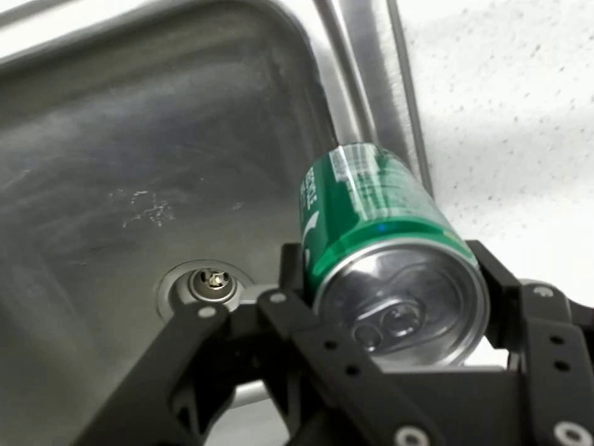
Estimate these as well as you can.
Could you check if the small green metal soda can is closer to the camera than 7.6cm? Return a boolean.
False
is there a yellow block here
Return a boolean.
False
